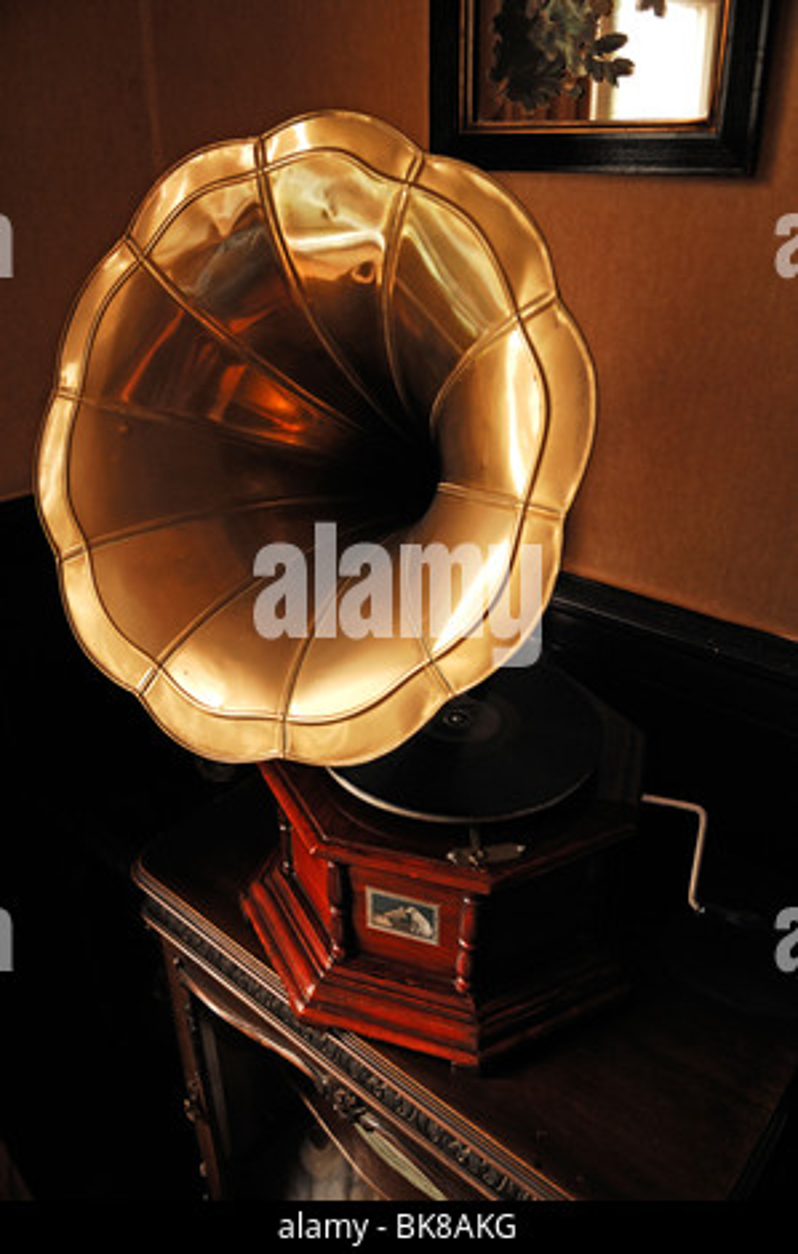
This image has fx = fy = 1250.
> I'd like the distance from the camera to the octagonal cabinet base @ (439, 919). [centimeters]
104.8 centimeters, roughly.
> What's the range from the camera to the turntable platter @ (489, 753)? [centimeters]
108.7 centimeters from the camera.
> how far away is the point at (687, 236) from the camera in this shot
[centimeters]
Close to 113.1 centimeters.
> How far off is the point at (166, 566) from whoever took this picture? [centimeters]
The depth is 108.3 centimeters.
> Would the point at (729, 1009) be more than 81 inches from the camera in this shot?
nope
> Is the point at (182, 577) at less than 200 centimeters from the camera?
yep
